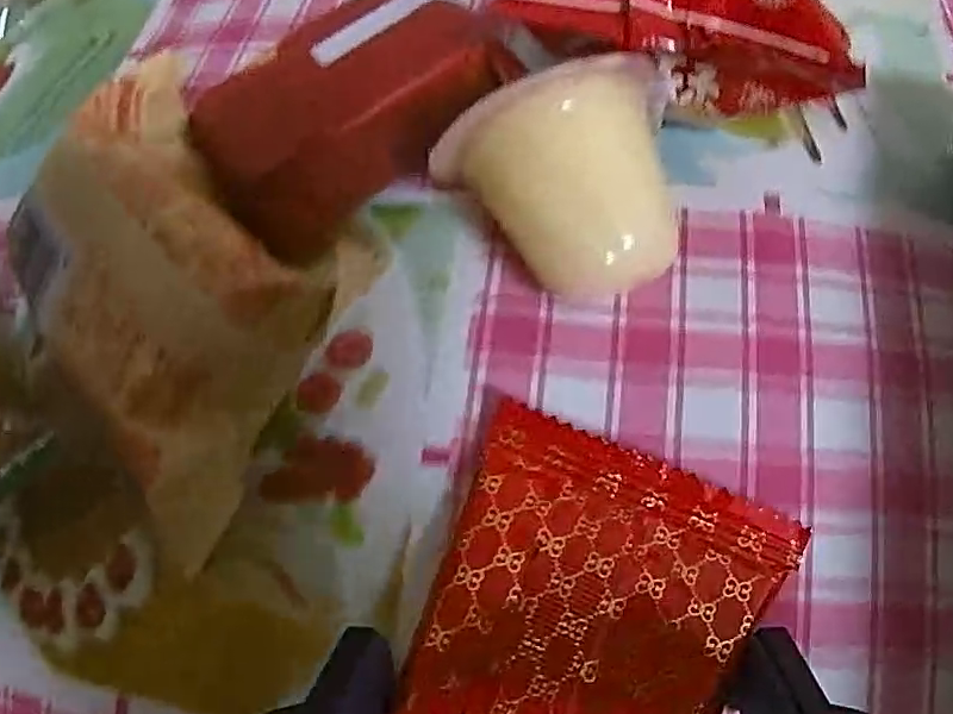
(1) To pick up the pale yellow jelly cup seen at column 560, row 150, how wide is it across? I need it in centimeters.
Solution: Best guess: 3.5 cm.
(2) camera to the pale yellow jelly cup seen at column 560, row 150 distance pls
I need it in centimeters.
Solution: Around 12.1 cm.
